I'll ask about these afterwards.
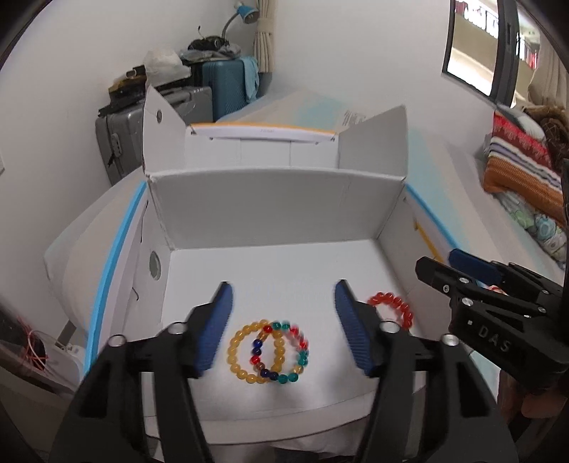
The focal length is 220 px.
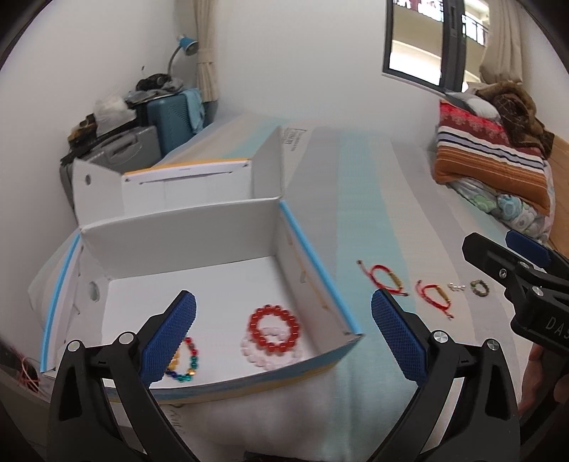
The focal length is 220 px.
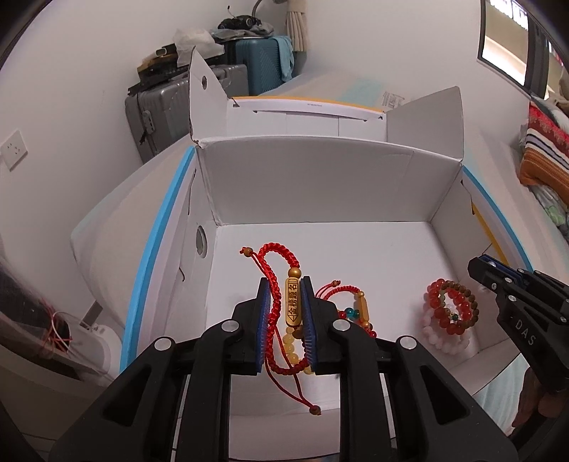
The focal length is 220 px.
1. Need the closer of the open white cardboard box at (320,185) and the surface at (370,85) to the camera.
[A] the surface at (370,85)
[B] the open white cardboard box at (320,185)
B
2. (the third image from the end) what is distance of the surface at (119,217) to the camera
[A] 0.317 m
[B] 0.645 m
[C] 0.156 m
A
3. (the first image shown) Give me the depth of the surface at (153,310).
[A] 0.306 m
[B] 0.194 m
B
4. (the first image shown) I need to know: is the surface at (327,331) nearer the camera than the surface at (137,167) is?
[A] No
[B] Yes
B
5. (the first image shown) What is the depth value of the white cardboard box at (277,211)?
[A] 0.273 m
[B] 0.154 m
A
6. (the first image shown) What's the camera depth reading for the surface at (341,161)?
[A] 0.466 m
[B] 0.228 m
A
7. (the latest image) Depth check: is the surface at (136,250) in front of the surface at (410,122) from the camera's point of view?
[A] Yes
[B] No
A
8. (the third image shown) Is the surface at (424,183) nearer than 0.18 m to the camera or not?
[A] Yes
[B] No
B
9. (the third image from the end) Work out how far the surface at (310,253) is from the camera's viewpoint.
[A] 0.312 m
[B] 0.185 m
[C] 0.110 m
A
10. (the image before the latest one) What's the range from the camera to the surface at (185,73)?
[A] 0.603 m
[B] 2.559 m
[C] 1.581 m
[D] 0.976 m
D
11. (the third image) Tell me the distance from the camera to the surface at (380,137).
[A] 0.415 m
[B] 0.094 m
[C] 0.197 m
A
